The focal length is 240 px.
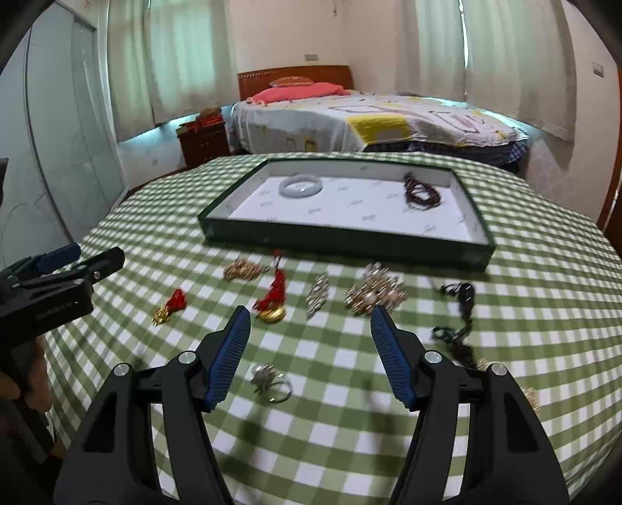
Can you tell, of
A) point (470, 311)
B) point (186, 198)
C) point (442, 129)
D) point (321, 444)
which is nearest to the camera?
point (321, 444)

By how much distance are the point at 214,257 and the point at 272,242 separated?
0.072m

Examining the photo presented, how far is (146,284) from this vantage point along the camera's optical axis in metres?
0.233

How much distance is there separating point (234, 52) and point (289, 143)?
184.4cm

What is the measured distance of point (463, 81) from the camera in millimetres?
1214

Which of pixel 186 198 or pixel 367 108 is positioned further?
pixel 367 108

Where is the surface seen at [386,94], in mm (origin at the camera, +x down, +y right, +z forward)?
(-1656, 800, 2061)

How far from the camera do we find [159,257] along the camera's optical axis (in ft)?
0.891

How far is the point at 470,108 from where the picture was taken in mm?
1261

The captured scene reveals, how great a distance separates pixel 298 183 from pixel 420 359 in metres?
0.359

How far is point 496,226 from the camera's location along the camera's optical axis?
259 mm

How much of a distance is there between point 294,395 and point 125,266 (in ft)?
0.952

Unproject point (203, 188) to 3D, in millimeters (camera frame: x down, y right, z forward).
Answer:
(-126, -219, 443)

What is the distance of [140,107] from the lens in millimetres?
1574

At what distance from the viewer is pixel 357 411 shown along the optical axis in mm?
124

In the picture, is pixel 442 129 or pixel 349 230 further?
pixel 442 129

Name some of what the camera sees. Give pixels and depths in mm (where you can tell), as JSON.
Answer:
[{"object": "white bangle", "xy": [300, 185]}, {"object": "small red tassel charm", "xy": [171, 307], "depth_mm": 198}, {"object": "gold chain", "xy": [243, 270]}, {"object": "silver ring", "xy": [275, 385]}, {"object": "dark bead bracelet", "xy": [421, 194]}, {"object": "dark green tray", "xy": [341, 241], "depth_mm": 228}]

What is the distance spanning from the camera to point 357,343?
0.165 m
